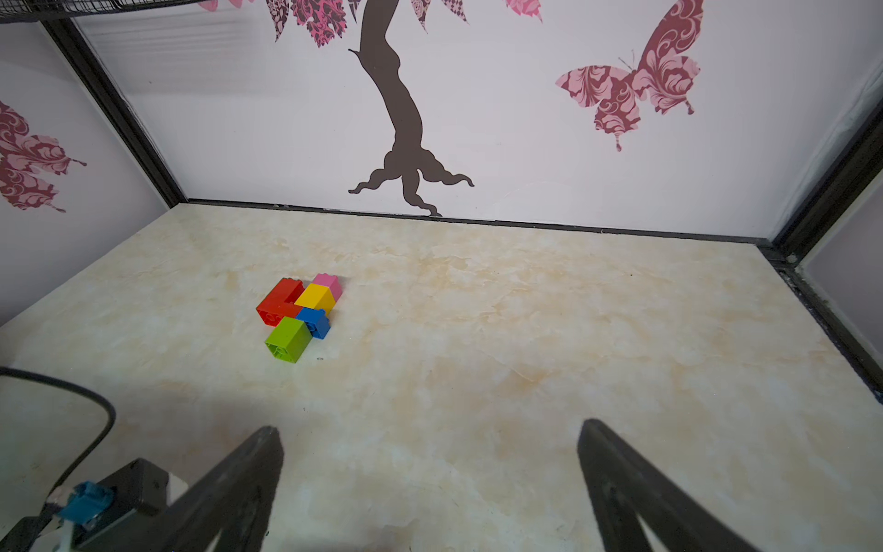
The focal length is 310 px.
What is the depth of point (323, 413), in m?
0.337
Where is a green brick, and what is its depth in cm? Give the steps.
Pixel: (289, 338)
Opposite edges: (274, 329), (303, 350)
Size in the image = √((303 - 274)² + (350 - 329)²) = 36 px
True size ≈ 4.2 cm
Distance = focal length · true size / size in the image = 310 · 4.2 / 36 = 36.2 cm
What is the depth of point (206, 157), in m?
0.671
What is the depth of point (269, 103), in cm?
56.6
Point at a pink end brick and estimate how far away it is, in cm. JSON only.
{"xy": [326, 280], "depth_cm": 44.2}
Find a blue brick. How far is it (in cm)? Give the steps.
Pixel: (314, 317)
Opposite edges: (304, 308), (327, 332)
Size in the image = √((327 - 304)² + (332 - 308)²) = 33 px
True size ≈ 4.2 cm
Distance = focal length · true size / size in the image = 310 · 4.2 / 33 = 39.5 cm
